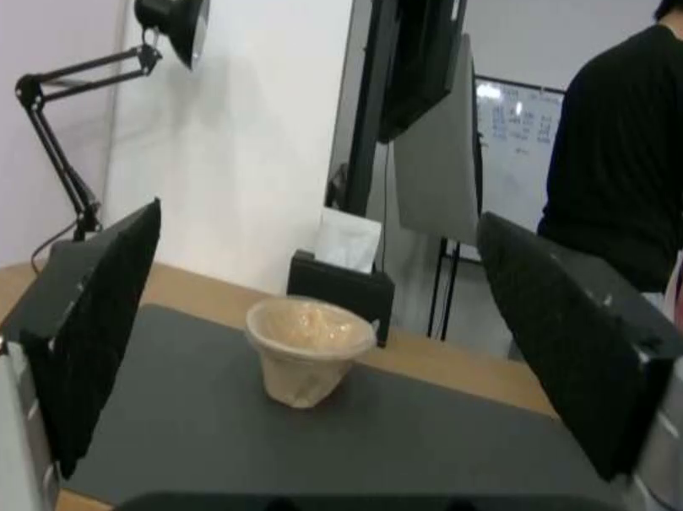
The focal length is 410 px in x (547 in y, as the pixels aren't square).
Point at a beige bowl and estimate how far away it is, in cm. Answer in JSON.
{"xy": [310, 371], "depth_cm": 44.3}
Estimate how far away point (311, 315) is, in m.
0.594
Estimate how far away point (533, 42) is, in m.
2.801
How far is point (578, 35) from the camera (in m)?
2.756
